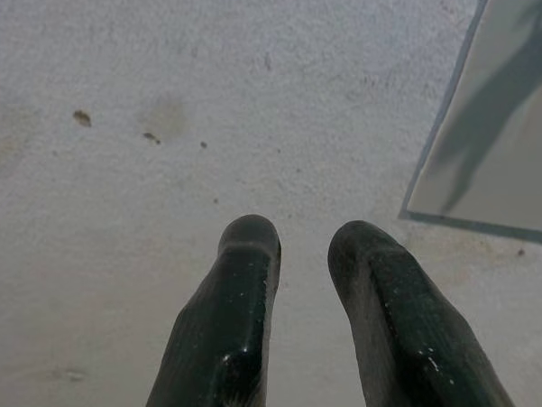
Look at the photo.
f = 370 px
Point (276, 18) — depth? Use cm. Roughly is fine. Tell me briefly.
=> The depth is 17cm.
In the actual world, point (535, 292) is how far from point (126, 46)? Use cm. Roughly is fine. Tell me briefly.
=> Straight line: 30cm.
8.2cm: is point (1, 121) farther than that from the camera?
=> yes
